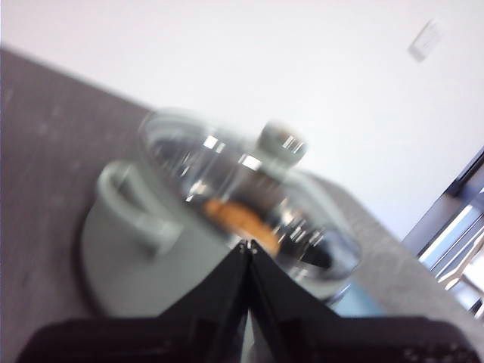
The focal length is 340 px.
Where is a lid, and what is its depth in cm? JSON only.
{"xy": [243, 185], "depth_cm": 38.3}
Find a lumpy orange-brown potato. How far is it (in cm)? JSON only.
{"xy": [234, 215], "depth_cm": 34.3}
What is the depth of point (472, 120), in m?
1.322
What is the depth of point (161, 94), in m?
0.797
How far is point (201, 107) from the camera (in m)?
0.854
